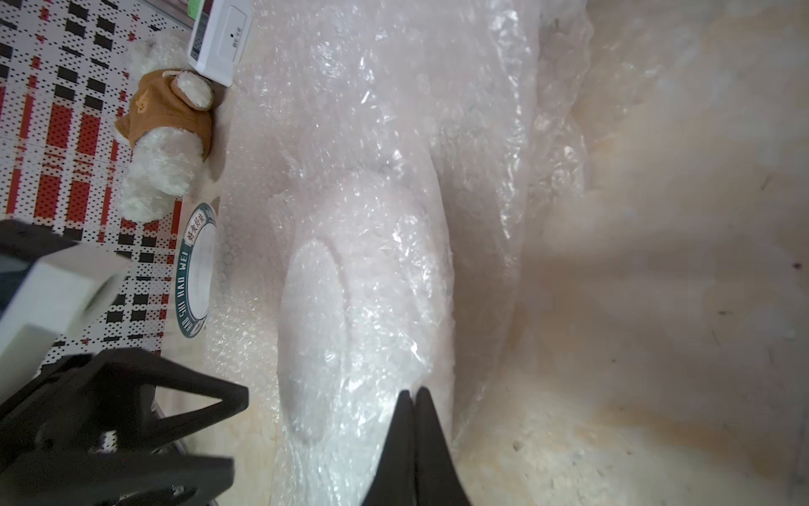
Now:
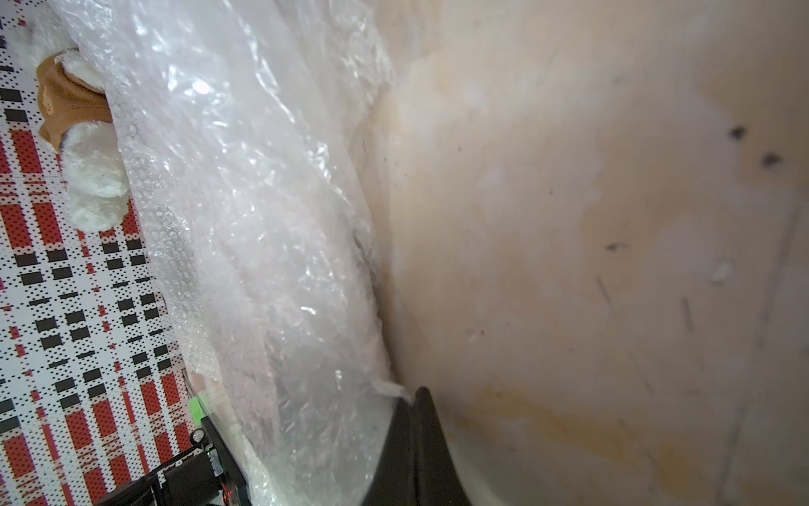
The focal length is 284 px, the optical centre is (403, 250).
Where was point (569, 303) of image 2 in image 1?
[690, 348]
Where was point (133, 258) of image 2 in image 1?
[143, 254]
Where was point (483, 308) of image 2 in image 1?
[618, 346]
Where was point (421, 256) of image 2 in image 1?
[567, 304]
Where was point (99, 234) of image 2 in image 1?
[120, 223]
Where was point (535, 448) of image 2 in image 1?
[653, 450]
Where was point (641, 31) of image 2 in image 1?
[743, 215]
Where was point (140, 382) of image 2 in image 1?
hidden
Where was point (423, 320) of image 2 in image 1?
[558, 351]
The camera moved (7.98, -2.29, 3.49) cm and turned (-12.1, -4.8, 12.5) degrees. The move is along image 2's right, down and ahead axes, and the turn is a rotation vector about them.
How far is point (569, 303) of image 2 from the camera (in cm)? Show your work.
In image 1: (690, 348)
Lens distortion: small
Without the rotation = (690, 348) rotated by (12.1, 4.8, -12.5) degrees = (743, 221)
Disparity in x = 743 - 569 = 174 px
Pixels from centre = 743 - 403 = 340 px
Depth = (focal length * move right - pixels from centre * move ahead) / disparity = (284 * 7.98 - 340 * 3.49) / 174 = (2266.32 - 1186.6) / 174 = 1079.72 / 174 = 6.2 cm
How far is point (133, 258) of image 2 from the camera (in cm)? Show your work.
In image 1: (143, 254)
Lens distortion: small
Without the rotation = (143, 254) rotated by (12.1, 4.8, -12.5) degrees = (184, 246)
Disparity in x = 184 - 133 = 51 px
Pixels from centre = 184 - 403 = -219 px
Depth = (focal length * move right - pixels from centre * move ahead) / disparity = (284 * 7.98 - (-219) * 3.49) / 51 = (2266.32 - (-764.31)) / 51 = 3030.63 / 51 = 59.4 cm
